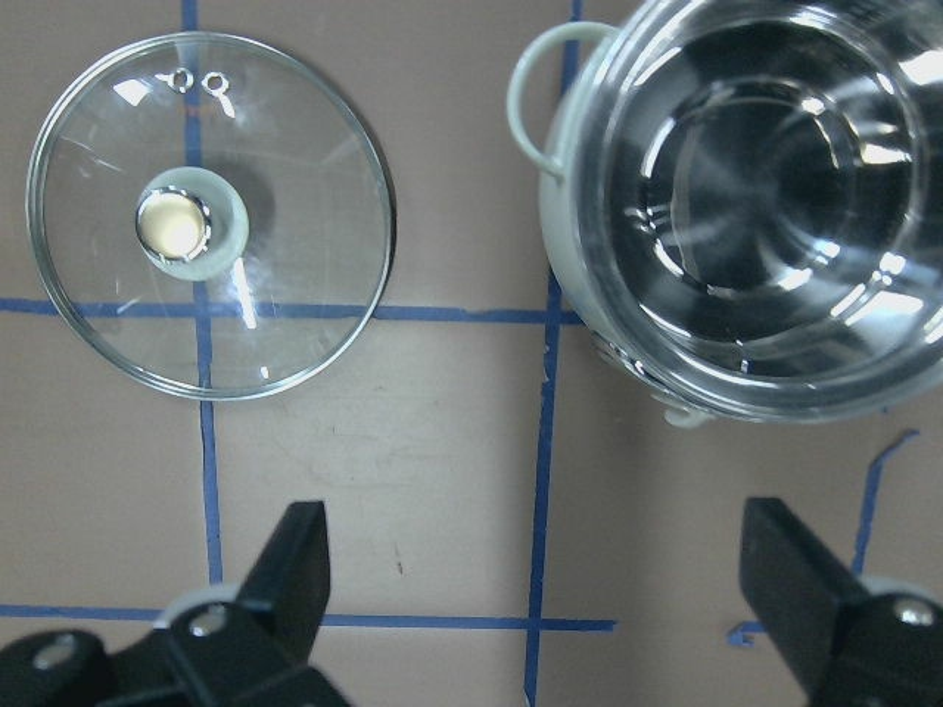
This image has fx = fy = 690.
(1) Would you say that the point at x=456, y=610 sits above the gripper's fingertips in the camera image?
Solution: Nope.
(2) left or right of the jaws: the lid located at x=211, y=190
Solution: left
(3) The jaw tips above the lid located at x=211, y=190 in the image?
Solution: Nope.
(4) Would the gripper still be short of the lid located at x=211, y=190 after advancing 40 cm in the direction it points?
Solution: Nope.
